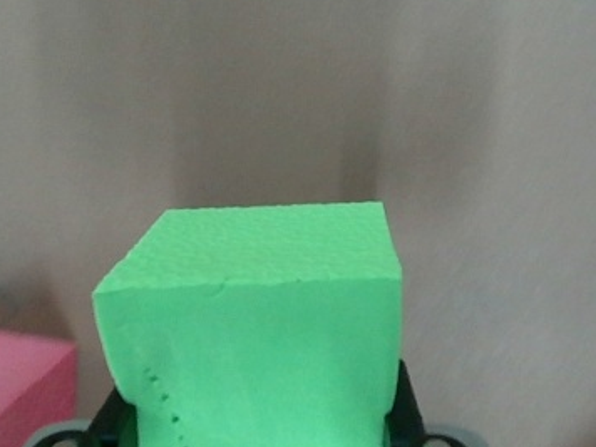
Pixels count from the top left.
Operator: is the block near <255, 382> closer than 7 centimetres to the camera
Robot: Nope.
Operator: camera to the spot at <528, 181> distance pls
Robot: 20.1 centimetres.
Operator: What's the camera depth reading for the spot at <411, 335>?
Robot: 21.8 centimetres.
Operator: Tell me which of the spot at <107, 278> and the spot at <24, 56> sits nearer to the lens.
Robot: The spot at <107, 278>.
